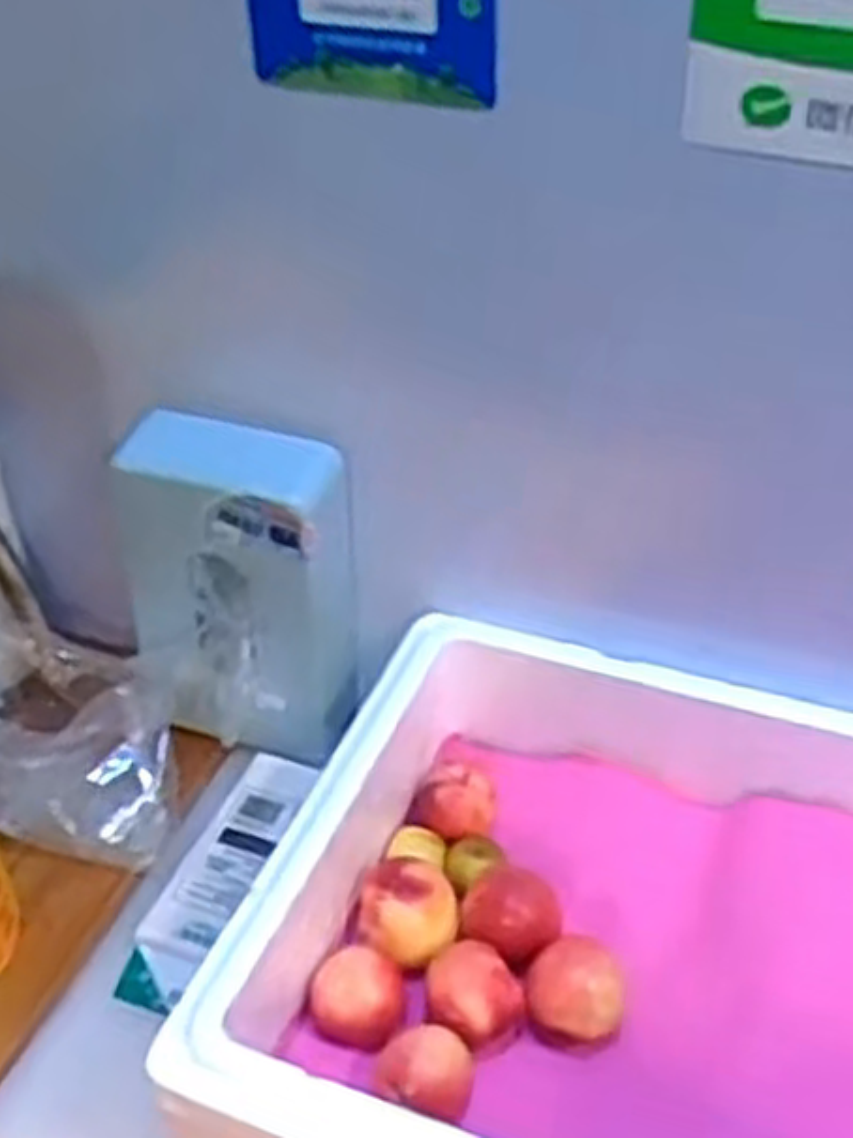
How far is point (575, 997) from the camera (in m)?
0.603
